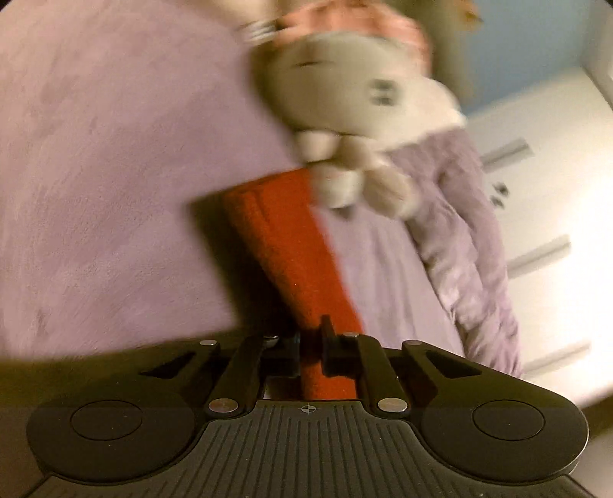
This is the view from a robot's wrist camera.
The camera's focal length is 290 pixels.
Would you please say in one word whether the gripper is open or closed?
Closed

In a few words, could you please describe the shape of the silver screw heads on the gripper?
Round

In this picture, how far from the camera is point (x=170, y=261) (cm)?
Approx. 12.8 cm.

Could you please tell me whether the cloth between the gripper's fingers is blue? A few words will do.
No, it isn't blue.

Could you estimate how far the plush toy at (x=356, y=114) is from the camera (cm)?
Approx. 24.5 cm.

